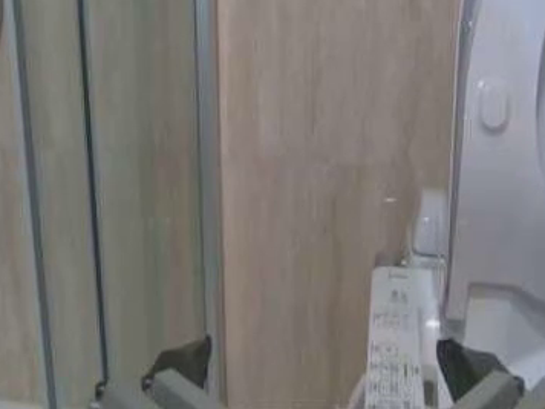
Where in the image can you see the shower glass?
(42,132)

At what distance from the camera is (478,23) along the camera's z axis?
1.916 feet

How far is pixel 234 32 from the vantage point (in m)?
0.995

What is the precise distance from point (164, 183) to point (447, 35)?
546 millimetres

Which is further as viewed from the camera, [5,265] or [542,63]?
[5,265]

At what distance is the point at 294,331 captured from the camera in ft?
3.450

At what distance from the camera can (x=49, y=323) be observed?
611 millimetres

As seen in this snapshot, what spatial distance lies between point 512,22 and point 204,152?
0.622 meters

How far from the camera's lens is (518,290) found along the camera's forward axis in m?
0.600

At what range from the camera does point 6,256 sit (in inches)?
44.65

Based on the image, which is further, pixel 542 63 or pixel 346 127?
pixel 346 127

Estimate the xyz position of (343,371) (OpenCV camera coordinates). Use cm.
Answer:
(15.0, 26.4, 105.0)

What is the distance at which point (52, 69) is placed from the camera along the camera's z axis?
2.053 ft

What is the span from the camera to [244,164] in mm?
1031

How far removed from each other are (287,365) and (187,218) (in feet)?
1.046

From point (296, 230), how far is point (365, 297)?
174 millimetres

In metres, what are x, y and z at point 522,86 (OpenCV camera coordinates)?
(0.293, -0.104, 0.564)

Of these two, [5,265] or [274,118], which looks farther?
[5,265]
